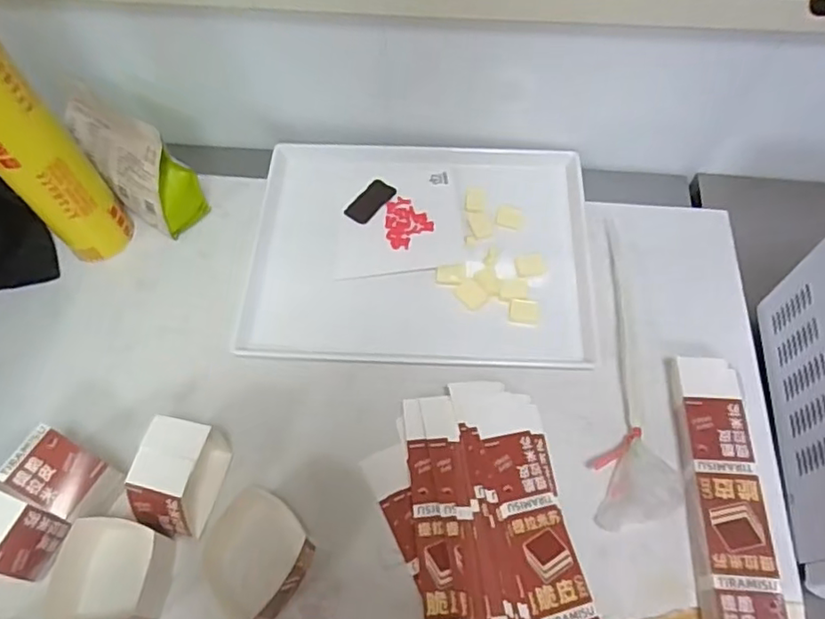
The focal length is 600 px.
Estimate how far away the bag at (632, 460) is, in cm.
68.9
